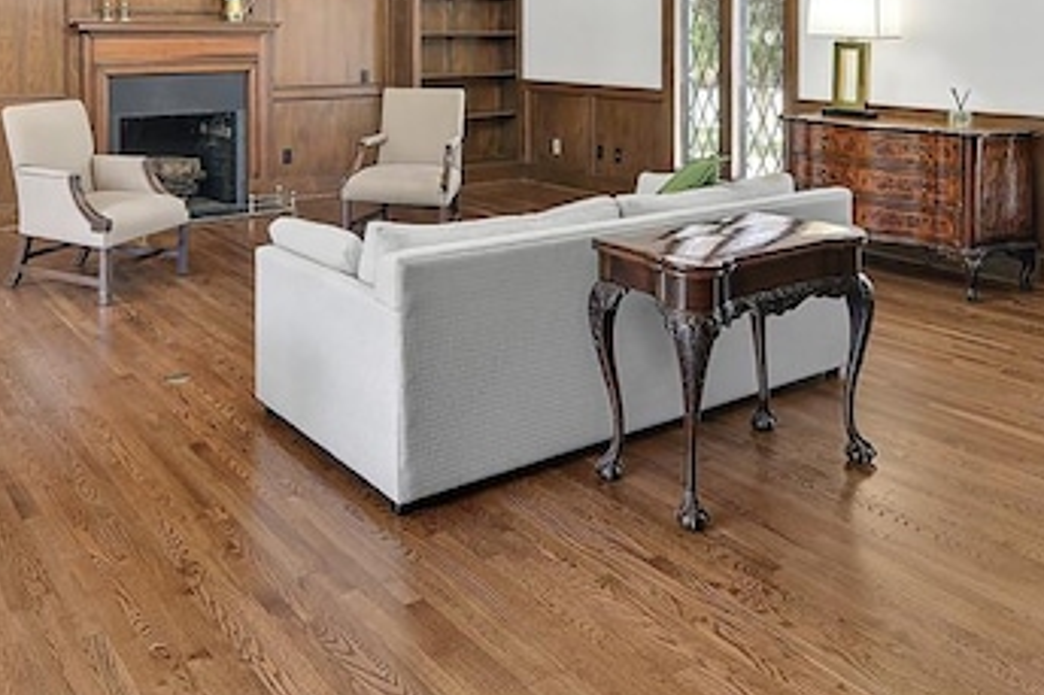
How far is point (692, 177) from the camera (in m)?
4.262
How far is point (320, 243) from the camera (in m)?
3.529
